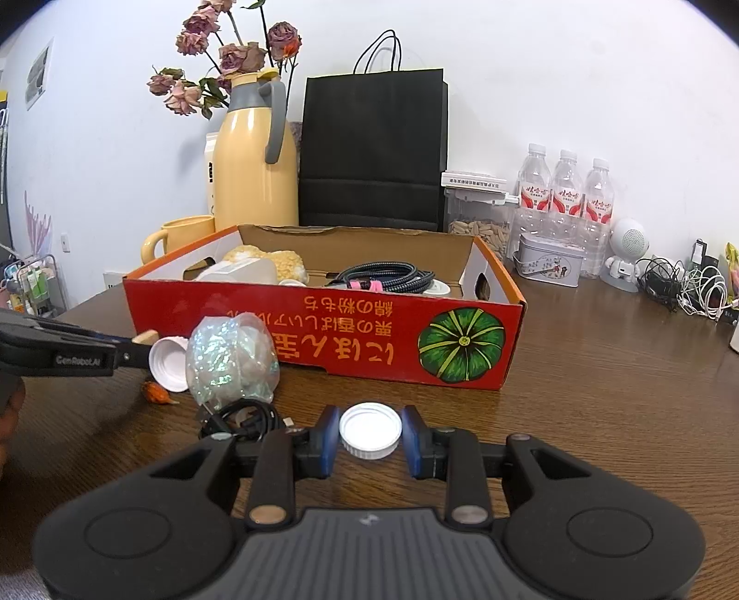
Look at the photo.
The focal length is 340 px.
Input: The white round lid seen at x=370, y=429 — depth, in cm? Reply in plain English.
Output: The picture puts the white round lid seen at x=370, y=429 at a depth of 12.8 centimetres.
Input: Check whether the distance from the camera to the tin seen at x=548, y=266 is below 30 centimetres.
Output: No
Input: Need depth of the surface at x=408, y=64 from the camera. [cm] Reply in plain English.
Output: The distance from the camera to the surface at x=408, y=64 is 50.8 centimetres.
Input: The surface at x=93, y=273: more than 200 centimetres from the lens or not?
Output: No
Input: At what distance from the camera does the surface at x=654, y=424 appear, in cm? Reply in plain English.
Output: The camera's distance to the surface at x=654, y=424 comes out to 19.5 centimetres.
